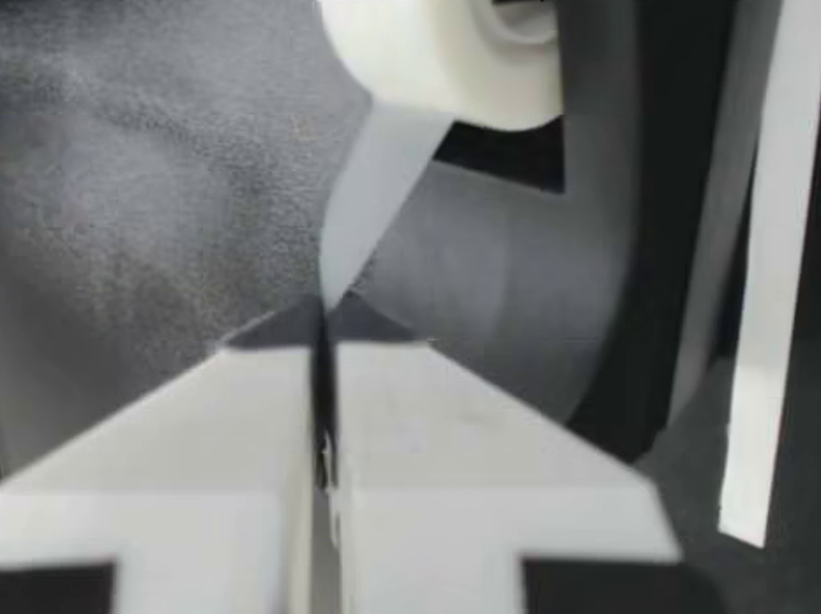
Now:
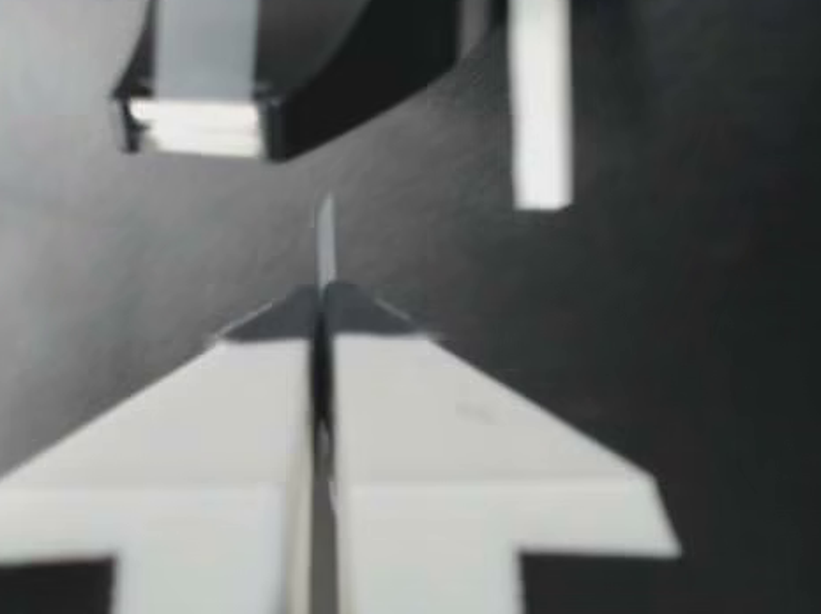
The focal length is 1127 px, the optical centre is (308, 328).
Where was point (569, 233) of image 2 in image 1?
[748, 570]
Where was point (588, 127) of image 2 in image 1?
[785, 490]
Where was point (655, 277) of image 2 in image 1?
out of view
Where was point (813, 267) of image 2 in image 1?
out of view
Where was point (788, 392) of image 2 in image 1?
out of view
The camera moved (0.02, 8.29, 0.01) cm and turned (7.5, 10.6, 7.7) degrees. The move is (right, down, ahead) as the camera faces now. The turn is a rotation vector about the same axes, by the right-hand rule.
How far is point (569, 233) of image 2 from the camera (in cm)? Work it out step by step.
Same point in image 1: (748, 570)
Lens distortion: small
Without the rotation = (748, 570) rotated by (-7.5, -10.6, -7.7) degrees = (569, 664)
Shift in y = 664 − 233 = 431 px
Pixels from centre = 664 − 328 = 336 px
Depth = (focal length × move down − pixels from centre × move ahead) / shift = (1127 × 8.29 − 336 × 0.01) / 431 = (9342.83 − 3.36) / 431 = 9339.47 / 431 = 21.7 cm
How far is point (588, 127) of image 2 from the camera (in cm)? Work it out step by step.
Same point in image 1: (785, 490)
Lens distortion: small
Without the rotation = (785, 490) rotated by (-7.5, -10.6, -7.7) degrees = (589, 580)
Shift in y = 580 − 127 = 453 px
Pixels from centre = 580 − 328 = 252 px
Depth = (focal length × move down − pixels from centre × move ahead) / shift = (1127 × 8.29 − 252 × 0.01) / 453 = (9342.83 − 2.52) / 453 = 9340.31 / 453 = 20.6 cm
